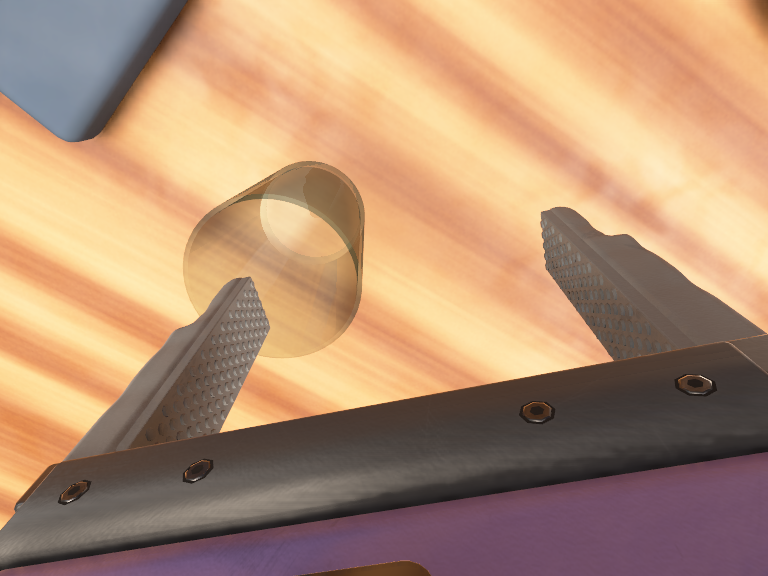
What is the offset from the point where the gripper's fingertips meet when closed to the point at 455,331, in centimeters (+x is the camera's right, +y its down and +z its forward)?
(3.9, 3.3, 11.3)

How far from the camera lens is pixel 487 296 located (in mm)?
288

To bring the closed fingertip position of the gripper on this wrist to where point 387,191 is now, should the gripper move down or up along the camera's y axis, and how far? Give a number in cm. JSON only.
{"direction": "up", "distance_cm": 4.7}

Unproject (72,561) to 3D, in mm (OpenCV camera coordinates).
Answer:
(-40, 35, 63)

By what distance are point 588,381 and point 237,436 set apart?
0.180ft

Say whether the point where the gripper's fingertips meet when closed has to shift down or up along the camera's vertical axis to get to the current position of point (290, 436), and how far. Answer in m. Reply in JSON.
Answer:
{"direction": "down", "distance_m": 0.029}

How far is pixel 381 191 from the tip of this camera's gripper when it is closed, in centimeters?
9.1

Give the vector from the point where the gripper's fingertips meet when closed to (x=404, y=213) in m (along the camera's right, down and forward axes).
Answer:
(0.006, -0.036, 0.083)

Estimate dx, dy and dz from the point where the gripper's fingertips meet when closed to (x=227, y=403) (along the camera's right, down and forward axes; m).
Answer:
(-0.053, 0.041, -0.039)

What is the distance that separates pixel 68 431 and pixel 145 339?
104mm

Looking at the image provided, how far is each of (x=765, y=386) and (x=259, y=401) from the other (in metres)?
0.302

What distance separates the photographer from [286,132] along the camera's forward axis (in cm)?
25.2

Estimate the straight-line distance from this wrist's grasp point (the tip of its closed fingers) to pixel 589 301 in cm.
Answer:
7.3

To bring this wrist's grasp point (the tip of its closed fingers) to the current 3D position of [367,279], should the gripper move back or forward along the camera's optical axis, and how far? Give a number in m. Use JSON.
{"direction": "forward", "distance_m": 0.100}

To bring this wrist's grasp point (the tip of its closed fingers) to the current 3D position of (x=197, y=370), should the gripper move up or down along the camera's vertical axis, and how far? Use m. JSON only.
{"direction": "down", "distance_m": 0.029}

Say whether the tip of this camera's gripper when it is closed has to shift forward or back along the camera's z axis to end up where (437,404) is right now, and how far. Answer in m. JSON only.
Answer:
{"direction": "back", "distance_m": 0.113}

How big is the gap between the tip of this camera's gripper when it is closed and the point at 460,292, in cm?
11.0

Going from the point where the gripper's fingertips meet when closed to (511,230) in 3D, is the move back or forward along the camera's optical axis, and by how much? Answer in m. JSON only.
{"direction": "forward", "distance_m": 0.085}

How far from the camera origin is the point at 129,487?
0.073 m

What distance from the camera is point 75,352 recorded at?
0.313 m
